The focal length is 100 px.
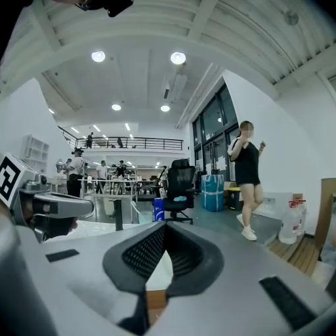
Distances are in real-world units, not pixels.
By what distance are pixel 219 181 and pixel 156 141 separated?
16.442 feet

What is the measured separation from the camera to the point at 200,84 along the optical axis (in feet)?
10.98

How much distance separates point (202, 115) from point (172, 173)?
4.68 metres

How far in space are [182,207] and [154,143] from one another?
5.64m

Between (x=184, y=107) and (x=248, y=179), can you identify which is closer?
(x=248, y=179)

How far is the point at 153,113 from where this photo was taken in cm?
588.7

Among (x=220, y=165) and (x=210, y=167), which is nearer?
(x=220, y=165)

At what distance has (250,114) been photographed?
6.200 feet

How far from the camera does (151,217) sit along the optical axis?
1.619 feet

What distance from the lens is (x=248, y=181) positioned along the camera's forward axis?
1.04 m

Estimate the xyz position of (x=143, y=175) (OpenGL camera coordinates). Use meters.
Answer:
(-1.695, -0.460, -6.506)

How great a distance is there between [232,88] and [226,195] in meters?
3.26

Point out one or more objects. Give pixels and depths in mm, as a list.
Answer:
- bottle [159, 210]: 497 mm

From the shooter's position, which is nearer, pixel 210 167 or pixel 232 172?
pixel 232 172

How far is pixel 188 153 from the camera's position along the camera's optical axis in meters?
5.71

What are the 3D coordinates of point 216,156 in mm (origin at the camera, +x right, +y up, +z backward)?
(1992, 505, -3785)

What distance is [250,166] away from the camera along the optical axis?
1.03m

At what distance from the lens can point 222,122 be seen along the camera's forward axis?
10.948 feet
